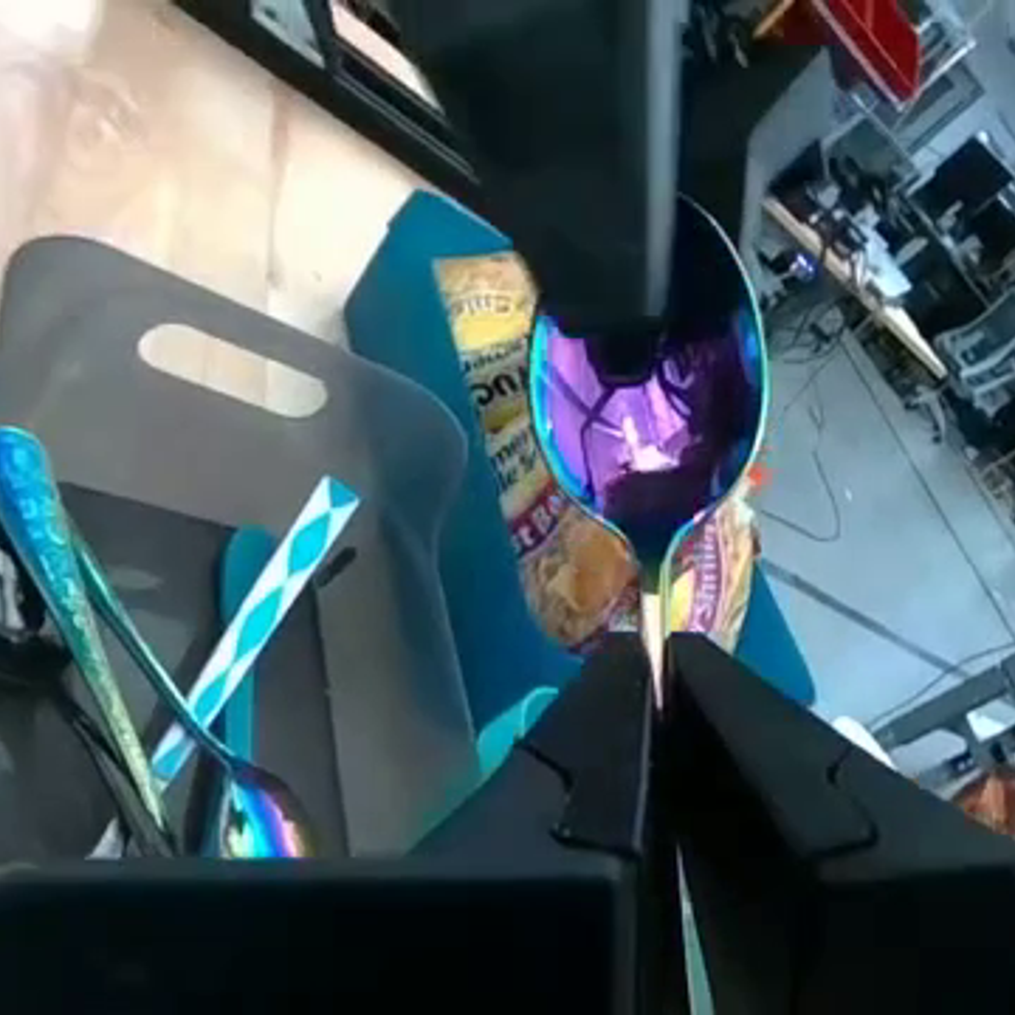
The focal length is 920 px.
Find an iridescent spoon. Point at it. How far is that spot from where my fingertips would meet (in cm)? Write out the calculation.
Where the fingertips would meet: pixel (651, 670), depth ≈ 10.9 cm
Iridescent spoon: pixel (649, 441), depth ≈ 11.6 cm
Forward = object depth - fingertip depth = 11.6 - 10.9 = 0.7 cm
Right of the fingertips ≈ 0.1 cm
Down from the fingertips ≈ -2.8 cm
Distance = √(forward² + right² + down²) = √(0.7² + 0.1² + (-2.8)²) = 2.9 cm
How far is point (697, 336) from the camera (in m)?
0.12
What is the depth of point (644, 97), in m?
0.10
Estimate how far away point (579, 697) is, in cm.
8.6
